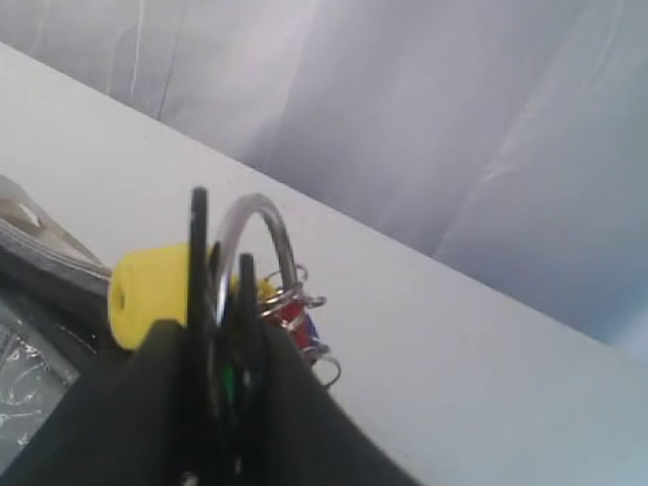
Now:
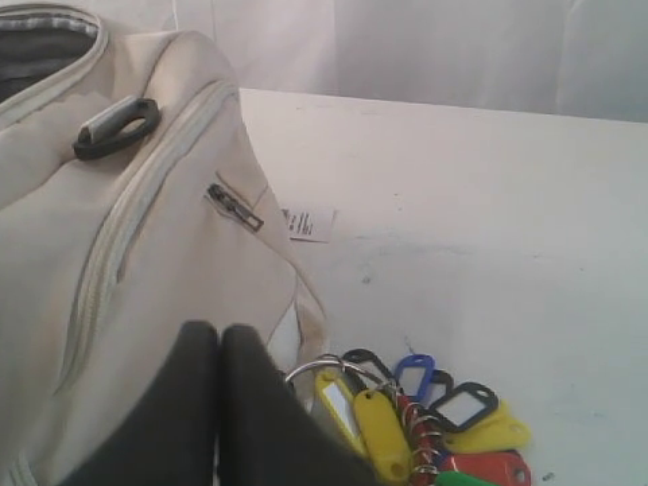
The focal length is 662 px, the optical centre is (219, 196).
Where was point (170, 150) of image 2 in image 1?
hidden
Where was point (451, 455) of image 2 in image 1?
out of view
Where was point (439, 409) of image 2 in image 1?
out of view
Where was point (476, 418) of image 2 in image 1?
out of view
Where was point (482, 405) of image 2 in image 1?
out of view
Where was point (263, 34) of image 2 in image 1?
[217, 82]
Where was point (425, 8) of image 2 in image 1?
[366, 127]
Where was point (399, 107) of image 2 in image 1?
[314, 212]
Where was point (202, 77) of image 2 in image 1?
hidden
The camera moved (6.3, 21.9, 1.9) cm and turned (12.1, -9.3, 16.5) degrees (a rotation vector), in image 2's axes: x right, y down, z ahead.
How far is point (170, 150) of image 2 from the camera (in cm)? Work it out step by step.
Match in image 1: hidden, so can't triangulate
Depth by eye ≈ 30.4 cm
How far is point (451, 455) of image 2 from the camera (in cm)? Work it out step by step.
Match in image 1: out of view, so can't triangulate
Depth by eye ≈ 33.5 cm
